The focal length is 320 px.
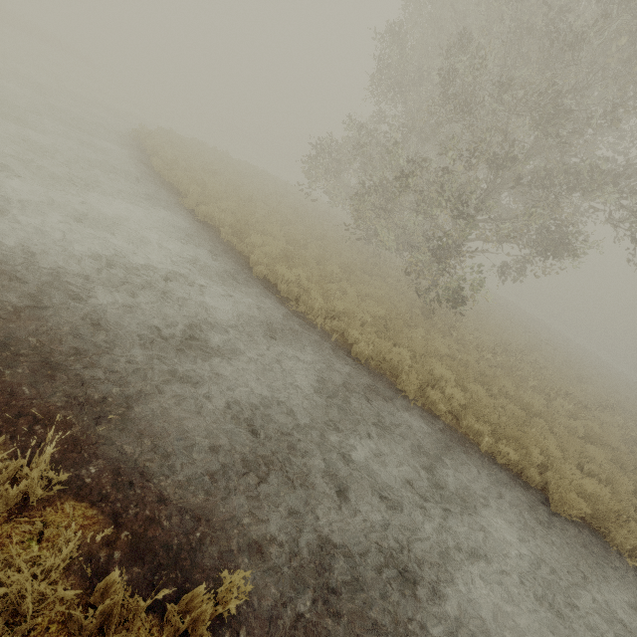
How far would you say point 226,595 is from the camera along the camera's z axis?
2.80 meters

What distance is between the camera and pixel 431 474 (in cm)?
582

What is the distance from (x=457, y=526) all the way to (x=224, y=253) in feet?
28.3

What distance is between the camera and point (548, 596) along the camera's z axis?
480 cm

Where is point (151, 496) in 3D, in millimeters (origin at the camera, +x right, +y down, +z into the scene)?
(-1703, 1815, 3254)

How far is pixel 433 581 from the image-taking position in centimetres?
406

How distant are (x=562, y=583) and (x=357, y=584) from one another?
13.4ft

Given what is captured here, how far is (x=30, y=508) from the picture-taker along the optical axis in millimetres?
2703

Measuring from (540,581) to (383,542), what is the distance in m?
2.97

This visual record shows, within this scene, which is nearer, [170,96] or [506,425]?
[506,425]

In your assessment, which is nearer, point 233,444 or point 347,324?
point 233,444

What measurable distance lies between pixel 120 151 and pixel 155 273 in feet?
33.0

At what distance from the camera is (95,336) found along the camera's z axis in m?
4.63

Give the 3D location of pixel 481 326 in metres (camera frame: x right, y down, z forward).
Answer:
(9.45, 0.49, 18.50)

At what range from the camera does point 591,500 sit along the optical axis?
7.40 m

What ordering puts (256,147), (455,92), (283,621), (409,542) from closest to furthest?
1. (283,621)
2. (409,542)
3. (455,92)
4. (256,147)

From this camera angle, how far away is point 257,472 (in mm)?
4105

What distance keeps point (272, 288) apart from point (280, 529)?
21.2 feet

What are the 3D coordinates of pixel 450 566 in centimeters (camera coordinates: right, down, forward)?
(181, 341, 438)

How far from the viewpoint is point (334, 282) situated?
40.2 ft

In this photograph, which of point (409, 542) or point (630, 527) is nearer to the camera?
point (409, 542)

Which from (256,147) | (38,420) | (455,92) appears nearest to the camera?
(38,420)
